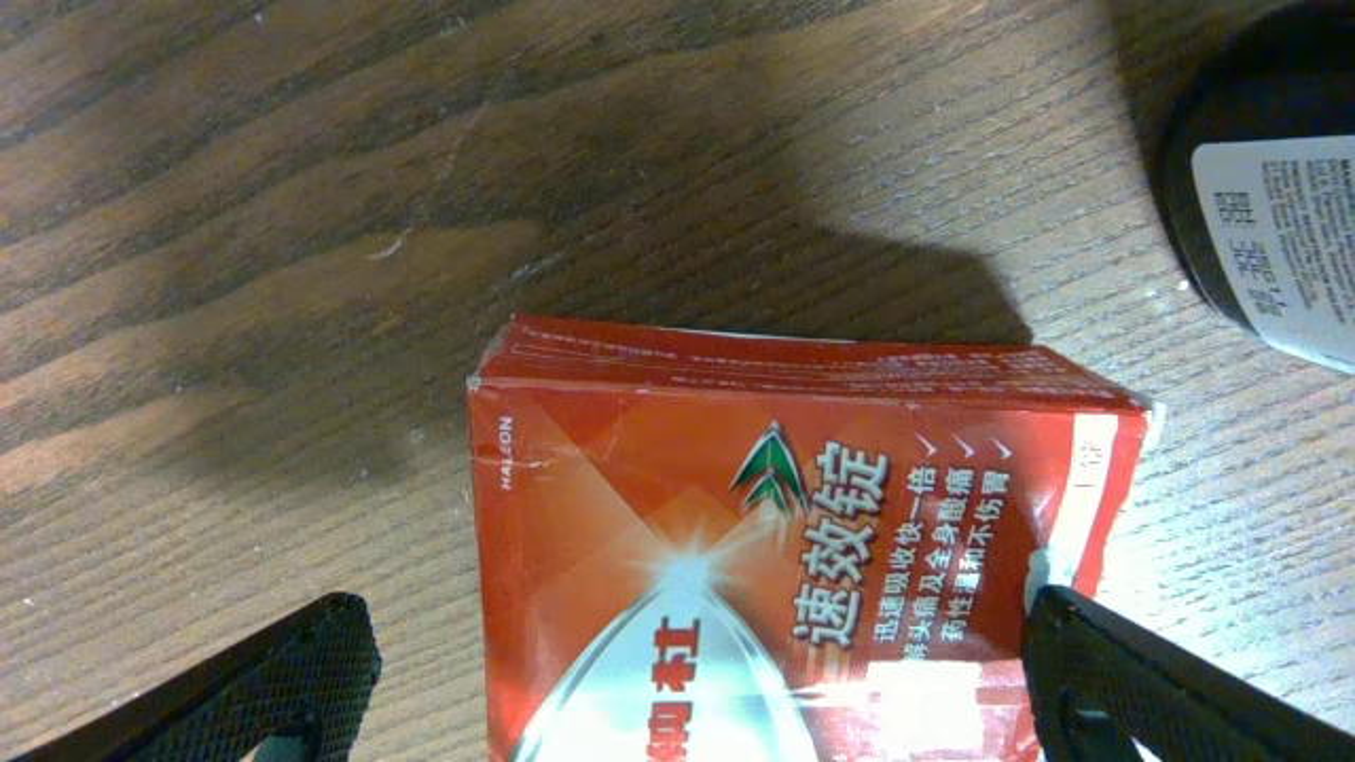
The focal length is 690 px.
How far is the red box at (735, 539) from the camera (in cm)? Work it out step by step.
Real size ≈ 8.0 cm
Opposite edges: (479, 539), (1106, 539)
Size in the image = 1106 − 479 = 627 px
Depth = focal length × real size / size in the image = 690 × 8.0 / 627 = 8.8 cm
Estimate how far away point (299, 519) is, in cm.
12.6
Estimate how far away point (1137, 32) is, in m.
0.101
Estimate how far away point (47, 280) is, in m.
0.114
